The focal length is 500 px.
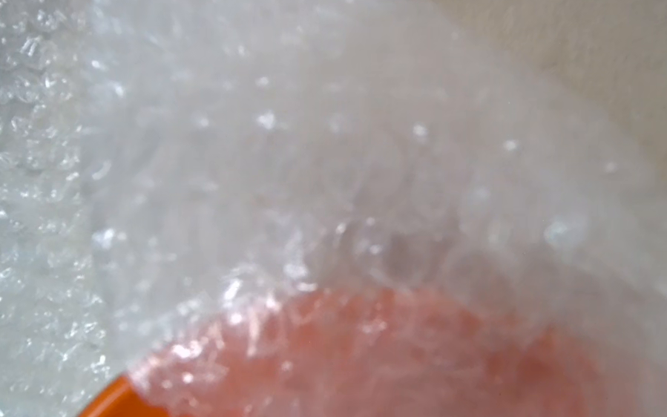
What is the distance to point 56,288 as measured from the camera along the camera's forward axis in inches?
6.97

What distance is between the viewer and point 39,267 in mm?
179

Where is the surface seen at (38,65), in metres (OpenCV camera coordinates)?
(-0.091, -0.041, 0.166)

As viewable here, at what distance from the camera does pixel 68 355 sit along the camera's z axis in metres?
0.18

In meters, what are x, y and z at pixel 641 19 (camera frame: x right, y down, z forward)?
(0.061, -0.035, 0.092)

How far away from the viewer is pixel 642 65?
0.305 ft

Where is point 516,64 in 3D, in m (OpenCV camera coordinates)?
(0.039, -0.029, 0.103)

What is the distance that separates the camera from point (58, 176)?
169 mm

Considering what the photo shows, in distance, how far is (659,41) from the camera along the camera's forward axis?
0.09 meters

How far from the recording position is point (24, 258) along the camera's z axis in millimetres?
182

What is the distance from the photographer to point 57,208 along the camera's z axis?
0.17 m

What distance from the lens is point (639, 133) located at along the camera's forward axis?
9.5cm
